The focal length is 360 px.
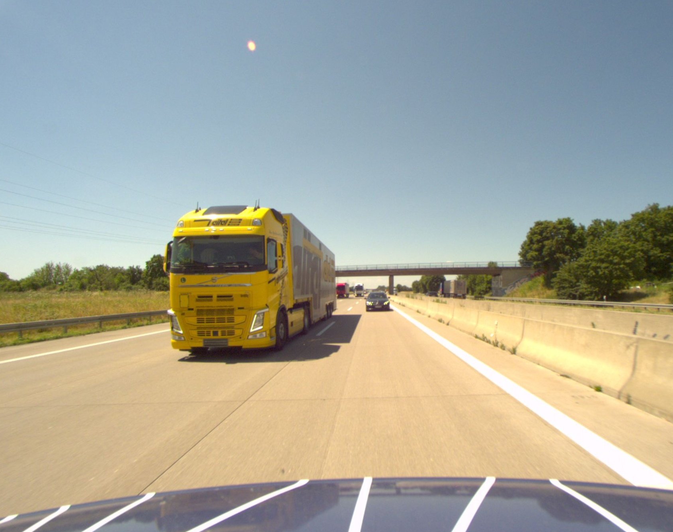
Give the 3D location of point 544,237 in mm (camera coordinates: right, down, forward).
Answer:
(36073, -4888, 60164)

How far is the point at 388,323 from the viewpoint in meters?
16.8

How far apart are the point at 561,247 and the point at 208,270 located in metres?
64.4

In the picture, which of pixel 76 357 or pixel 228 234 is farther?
pixel 76 357

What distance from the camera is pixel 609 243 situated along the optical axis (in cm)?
4151

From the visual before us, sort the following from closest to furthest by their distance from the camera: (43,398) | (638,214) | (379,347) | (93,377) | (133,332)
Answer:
(43,398), (93,377), (379,347), (133,332), (638,214)

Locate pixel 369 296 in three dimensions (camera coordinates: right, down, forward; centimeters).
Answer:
(272, 247, 2848)

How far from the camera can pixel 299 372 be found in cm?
755

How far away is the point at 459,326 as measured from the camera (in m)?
13.0

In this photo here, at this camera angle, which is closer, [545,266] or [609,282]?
[609,282]

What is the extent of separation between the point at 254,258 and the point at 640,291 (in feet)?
167

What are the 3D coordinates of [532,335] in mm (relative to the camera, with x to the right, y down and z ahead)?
(4183, 1466, 7257)

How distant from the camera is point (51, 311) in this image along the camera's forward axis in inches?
816

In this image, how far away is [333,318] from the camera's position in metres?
22.0

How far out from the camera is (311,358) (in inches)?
356

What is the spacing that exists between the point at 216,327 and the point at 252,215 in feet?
9.71

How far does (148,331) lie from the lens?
18381mm

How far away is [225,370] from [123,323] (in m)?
19.4

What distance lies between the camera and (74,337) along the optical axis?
1623 centimetres

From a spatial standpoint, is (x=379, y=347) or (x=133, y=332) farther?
(x=133, y=332)

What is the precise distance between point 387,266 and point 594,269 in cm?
4235

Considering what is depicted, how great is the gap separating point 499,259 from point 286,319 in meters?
67.1

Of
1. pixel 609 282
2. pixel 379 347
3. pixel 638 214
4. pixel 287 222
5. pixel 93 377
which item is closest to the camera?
pixel 93 377
